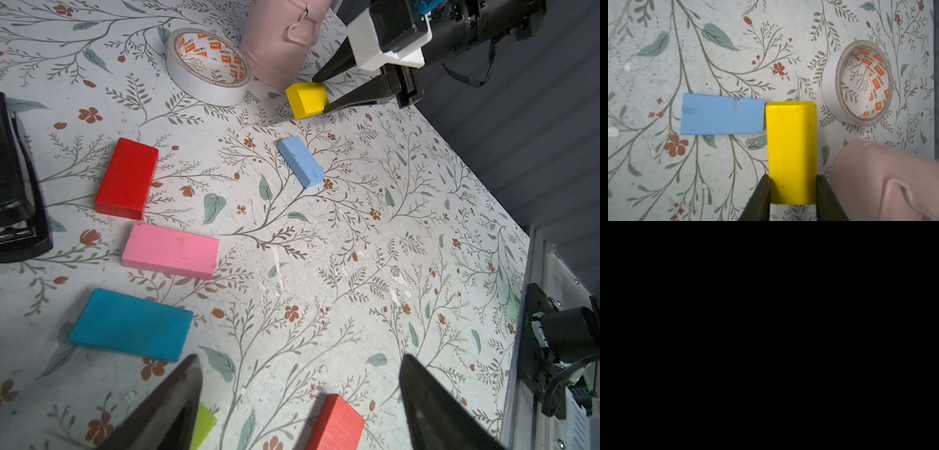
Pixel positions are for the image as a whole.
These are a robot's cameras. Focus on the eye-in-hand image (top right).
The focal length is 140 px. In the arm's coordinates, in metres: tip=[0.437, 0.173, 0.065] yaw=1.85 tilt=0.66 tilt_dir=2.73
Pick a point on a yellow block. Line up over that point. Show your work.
Yellow block: at (791, 139)
Where the gripper would land: (795, 182)
Offset right in the picture ≈ -0.007 m
Offset up in the picture ≈ 0.029 m
Picture right, in the arm's axes = (cos(yaw), sin(yaw)) = (cos(1.85), sin(1.85)) = (-0.276, 0.961)
Picture up, in the arm's axes = (-sin(yaw), cos(yaw)) = (-0.961, -0.276)
Move = offset right * picture right + offset up * picture up = -0.007 * (-0.276, 0.961) + 0.029 * (-0.961, -0.276) = (-0.026, -0.015) m
Goal = tip + move = (0.437, 0.173) + (-0.026, -0.015) = (0.411, 0.158) m
Length of the move = sqrt((-0.026)^2 + (-0.015)^2) = 0.030 m
Already lined up (within 0.02 m)? 0.030 >= 0.02, so no
